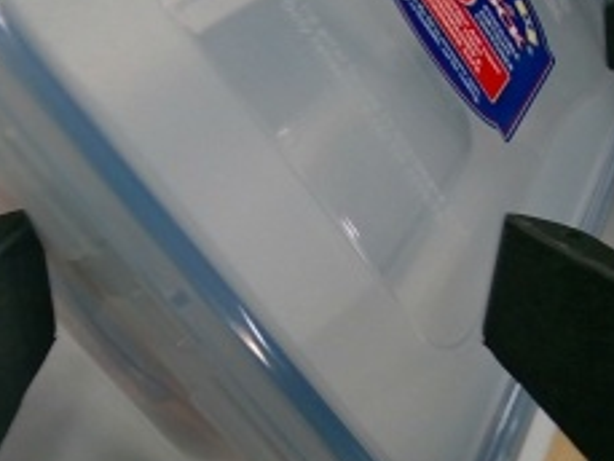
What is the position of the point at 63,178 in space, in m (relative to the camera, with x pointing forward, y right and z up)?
(0.082, -0.036, 0.008)

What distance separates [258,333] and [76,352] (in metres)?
0.07

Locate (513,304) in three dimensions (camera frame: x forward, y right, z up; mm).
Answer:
(104, 35, -13)

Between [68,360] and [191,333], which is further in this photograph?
[68,360]

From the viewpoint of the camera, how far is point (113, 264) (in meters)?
0.09

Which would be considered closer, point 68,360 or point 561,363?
point 561,363

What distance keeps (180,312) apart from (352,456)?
1.38 inches

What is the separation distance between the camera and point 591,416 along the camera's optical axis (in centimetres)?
8.9

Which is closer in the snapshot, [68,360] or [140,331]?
[140,331]

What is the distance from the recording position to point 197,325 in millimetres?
84

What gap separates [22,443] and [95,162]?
0.07 metres

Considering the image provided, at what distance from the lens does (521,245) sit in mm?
103

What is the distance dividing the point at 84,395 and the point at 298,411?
0.223ft

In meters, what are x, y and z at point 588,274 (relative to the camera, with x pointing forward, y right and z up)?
(0.089, 0.040, -0.006)

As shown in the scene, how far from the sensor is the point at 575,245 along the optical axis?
0.10m

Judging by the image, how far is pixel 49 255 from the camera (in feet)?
0.32

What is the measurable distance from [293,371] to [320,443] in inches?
0.48

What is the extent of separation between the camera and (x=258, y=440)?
9.1 centimetres

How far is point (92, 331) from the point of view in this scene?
10.8cm

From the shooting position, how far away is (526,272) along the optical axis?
101mm

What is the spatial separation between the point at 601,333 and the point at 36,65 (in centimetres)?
8.9
